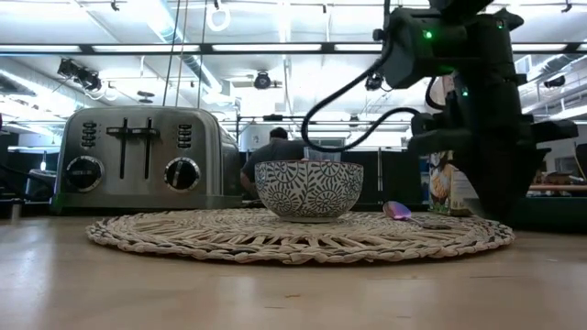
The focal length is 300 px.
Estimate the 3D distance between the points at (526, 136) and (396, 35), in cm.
18.1
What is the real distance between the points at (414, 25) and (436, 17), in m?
0.04
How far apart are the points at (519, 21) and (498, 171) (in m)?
0.17
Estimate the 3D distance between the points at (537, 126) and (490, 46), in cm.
10.7
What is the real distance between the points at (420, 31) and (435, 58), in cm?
3.0
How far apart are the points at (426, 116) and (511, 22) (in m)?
0.12
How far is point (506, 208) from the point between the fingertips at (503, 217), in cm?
1.3
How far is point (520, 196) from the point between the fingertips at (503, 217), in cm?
2.7
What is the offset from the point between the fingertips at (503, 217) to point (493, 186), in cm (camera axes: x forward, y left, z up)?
-1.9, 2.3, 3.4
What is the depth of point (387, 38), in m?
0.31
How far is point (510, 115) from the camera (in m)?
0.29
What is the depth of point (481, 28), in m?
0.30
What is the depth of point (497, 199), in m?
0.30
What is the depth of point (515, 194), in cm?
30.9
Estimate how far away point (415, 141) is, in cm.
29.5
